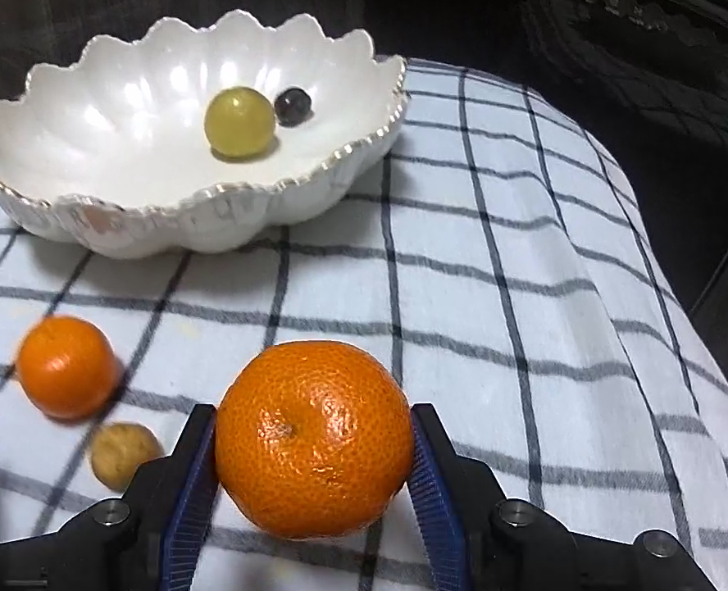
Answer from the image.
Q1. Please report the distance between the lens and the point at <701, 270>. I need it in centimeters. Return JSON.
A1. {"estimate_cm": 43.1}

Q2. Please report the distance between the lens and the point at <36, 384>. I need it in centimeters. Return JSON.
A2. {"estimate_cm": 17.0}

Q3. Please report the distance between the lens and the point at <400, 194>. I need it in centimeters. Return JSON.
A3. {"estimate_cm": 31.3}

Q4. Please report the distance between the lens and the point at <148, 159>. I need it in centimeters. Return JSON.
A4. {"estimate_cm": 32.3}

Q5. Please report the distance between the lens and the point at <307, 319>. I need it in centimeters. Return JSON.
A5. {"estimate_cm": 24.0}

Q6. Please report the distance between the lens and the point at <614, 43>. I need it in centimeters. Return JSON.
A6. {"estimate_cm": 40.7}

